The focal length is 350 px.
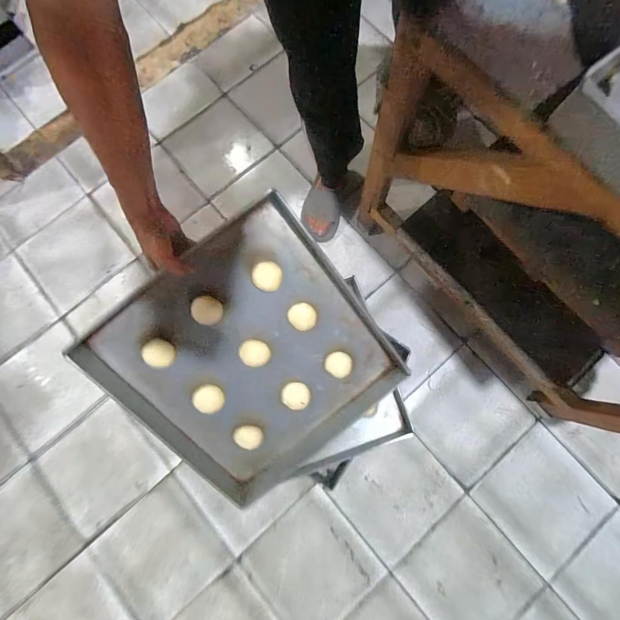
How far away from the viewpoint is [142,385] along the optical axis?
653 millimetres

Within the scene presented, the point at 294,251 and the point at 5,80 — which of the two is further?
the point at 5,80

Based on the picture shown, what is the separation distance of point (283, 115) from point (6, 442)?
134.9cm

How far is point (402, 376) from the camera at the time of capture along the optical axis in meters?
0.73

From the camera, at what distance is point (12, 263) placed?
1.17 metres

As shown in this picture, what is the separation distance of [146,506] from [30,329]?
66.4 centimetres

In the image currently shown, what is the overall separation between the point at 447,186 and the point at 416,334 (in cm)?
54.2

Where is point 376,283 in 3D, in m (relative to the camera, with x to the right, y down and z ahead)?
(0.216, -0.091, 1.113)

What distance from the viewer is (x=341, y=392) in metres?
0.76

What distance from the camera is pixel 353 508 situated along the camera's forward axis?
98.1cm

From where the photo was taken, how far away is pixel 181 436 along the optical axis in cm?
70.3

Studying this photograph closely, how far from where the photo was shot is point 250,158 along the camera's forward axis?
1198 millimetres

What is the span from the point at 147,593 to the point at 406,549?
0.71 metres

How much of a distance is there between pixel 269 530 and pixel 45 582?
61.9cm

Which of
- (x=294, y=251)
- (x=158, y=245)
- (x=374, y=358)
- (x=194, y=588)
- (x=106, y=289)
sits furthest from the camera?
(x=106, y=289)

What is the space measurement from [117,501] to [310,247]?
921 mm

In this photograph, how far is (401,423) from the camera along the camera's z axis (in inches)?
37.35

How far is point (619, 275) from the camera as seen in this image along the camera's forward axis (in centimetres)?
45.9

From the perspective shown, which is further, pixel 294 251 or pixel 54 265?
pixel 54 265

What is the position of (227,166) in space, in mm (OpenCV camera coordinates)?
(-288, -511, 1215)

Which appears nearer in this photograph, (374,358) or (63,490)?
(374,358)

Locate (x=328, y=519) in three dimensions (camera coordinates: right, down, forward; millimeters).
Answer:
(54, 574, 983)

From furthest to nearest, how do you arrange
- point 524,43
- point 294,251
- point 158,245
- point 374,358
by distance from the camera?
point 374,358 → point 294,251 → point 158,245 → point 524,43
